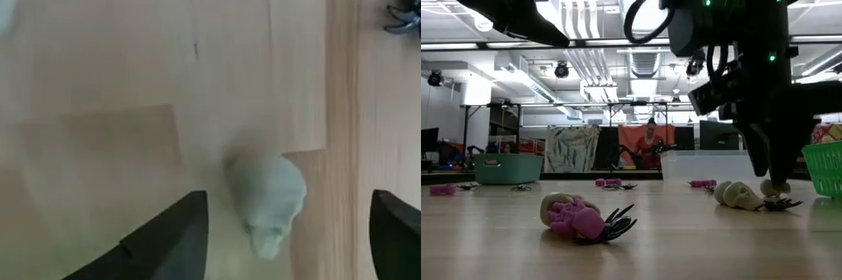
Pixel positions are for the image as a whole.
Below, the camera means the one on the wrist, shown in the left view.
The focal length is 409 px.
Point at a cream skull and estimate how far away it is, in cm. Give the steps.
Position in the image: (268, 199)
Opposite edges: (250, 149), (287, 234)
Size in the image = √((287 − 250)² + (234 − 149)²) = 93 px
Actual size ≈ 2.8 cm
Distance from the camera = focal length × actual size / size in the image = 409 × 2.8 / 93 = 12.3 cm
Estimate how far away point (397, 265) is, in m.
0.089
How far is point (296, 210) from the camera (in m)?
0.123
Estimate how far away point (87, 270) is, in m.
0.065
